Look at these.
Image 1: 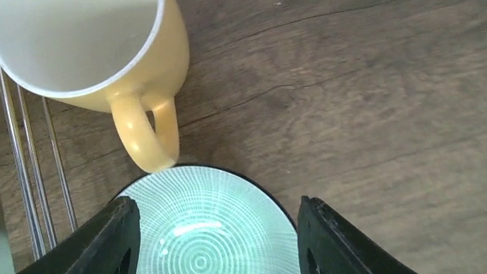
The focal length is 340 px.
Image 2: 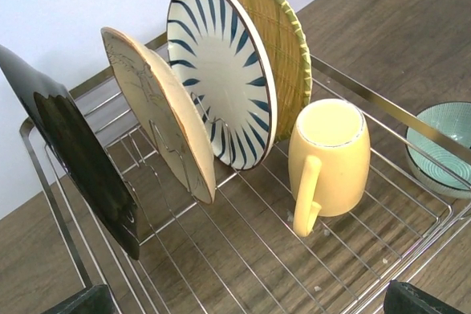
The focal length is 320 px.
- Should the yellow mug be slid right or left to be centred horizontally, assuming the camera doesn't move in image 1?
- right
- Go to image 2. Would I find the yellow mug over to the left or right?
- right
